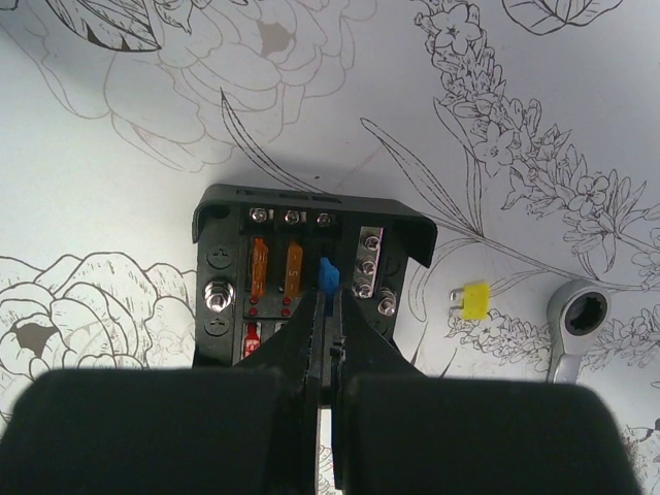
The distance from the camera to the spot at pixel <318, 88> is 16 centimetres.
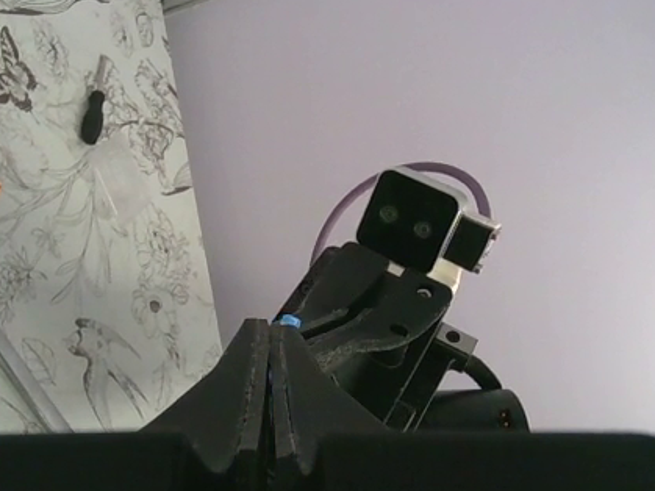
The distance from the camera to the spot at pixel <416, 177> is 30 centimetres.
